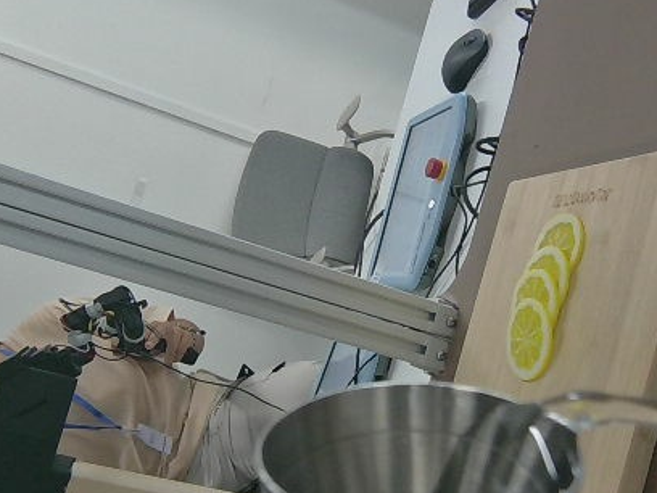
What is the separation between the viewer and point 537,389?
518 mm

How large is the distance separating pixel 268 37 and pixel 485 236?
216.0 cm

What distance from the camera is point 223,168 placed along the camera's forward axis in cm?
263.3

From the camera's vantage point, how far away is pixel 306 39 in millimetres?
2745

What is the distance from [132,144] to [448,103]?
164.8cm

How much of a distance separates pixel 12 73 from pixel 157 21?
49.7cm

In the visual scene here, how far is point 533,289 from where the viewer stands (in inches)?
21.34

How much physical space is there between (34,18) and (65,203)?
6.954 feet

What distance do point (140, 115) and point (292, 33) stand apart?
618mm

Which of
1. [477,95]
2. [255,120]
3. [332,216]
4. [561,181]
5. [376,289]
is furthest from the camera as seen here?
[255,120]

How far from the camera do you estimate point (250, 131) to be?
265.7cm

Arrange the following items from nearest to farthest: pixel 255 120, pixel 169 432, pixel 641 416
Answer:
pixel 641 416
pixel 169 432
pixel 255 120

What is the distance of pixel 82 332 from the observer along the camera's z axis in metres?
1.271

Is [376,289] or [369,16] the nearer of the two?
[376,289]

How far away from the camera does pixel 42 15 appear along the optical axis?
98.01 inches

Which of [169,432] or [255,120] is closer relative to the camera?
[169,432]

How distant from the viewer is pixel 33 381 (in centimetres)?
118.7

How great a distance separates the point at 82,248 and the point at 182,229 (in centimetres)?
8.2

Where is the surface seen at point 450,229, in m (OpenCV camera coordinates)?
(0.170, -0.023, 1.046)

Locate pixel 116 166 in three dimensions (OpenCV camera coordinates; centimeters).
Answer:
(-70.1, -26.3, 252.7)

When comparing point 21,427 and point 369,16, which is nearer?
point 21,427

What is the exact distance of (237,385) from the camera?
65.14 inches

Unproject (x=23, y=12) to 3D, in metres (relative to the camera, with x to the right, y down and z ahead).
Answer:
(-0.974, -0.747, 2.472)
